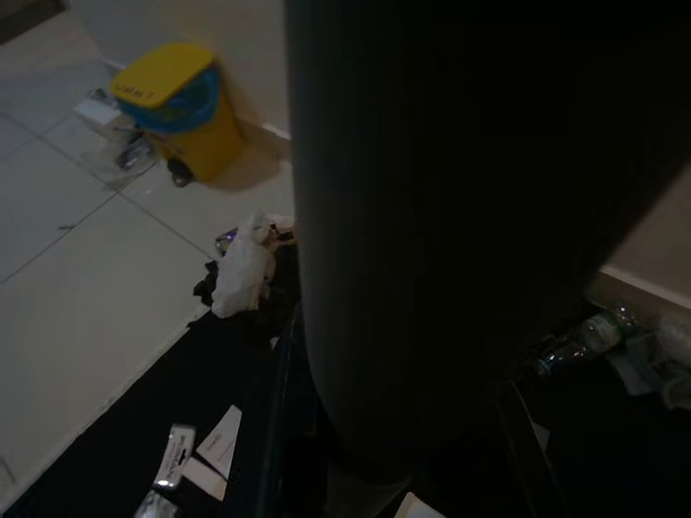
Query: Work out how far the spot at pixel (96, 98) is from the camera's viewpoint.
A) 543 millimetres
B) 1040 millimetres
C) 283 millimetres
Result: B
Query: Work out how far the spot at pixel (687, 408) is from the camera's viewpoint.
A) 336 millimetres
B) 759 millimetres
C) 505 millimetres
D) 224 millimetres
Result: C
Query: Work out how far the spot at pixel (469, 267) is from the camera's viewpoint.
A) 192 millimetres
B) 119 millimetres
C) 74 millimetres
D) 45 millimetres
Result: D
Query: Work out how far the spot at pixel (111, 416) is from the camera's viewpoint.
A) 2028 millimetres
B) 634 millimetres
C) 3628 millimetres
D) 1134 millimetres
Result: B
